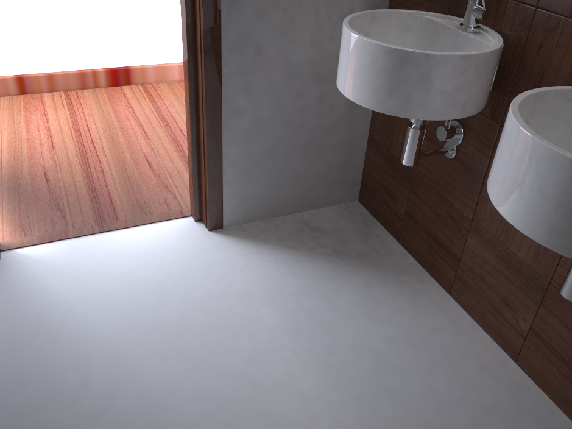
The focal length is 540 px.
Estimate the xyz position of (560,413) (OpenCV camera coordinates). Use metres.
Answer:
(0.75, 0.55, 1.48)

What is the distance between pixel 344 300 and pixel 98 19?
2.19m

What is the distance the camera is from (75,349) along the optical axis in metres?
1.57

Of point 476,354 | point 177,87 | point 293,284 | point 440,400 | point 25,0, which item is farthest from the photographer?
point 177,87

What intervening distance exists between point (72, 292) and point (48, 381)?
0.36 meters

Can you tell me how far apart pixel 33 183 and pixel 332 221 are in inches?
49.7

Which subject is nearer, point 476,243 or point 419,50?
point 419,50

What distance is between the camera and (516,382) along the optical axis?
5.10 feet

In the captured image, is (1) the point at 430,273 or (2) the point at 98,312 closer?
(2) the point at 98,312

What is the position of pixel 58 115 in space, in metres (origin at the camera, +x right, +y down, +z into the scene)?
(-1.19, -0.52, 2.84)

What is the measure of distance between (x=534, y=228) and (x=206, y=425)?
939 millimetres

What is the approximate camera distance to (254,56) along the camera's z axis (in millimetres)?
1770

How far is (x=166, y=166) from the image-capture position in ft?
8.07

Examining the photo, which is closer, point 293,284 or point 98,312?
point 98,312

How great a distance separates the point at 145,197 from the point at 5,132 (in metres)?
0.94

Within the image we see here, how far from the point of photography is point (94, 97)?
3.06 metres

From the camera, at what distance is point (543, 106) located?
1101 mm

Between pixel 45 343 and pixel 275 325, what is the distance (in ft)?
2.20

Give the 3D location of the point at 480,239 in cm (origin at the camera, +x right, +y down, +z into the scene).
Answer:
(60, 8, 166)

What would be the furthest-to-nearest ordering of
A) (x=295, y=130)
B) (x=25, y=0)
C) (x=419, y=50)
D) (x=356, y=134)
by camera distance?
1. (x=25, y=0)
2. (x=356, y=134)
3. (x=295, y=130)
4. (x=419, y=50)

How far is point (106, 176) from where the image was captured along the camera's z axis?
2.36 meters

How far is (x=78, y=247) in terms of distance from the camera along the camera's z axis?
1956 mm

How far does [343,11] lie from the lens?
1.81 meters
